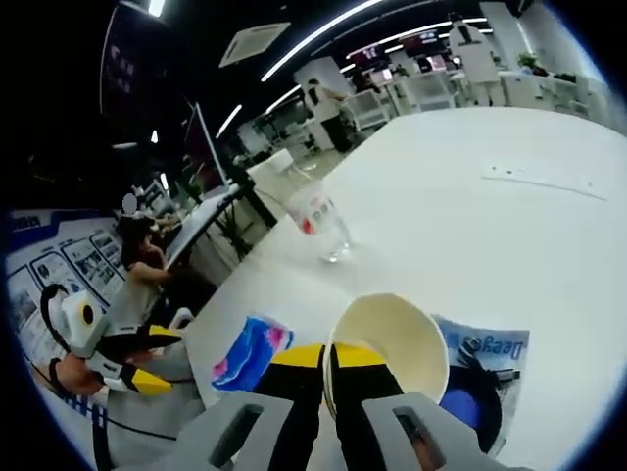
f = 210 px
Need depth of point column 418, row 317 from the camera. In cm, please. 10.1 cm or so.
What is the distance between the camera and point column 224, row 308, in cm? 38.5 cm.
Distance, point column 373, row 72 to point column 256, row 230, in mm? Roughly 2920 mm in a straight line.
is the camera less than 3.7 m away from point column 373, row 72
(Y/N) Y.
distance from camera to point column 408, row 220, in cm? About 30.5 cm.
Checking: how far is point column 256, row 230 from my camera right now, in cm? Roughly 206.7 cm from the viewpoint.
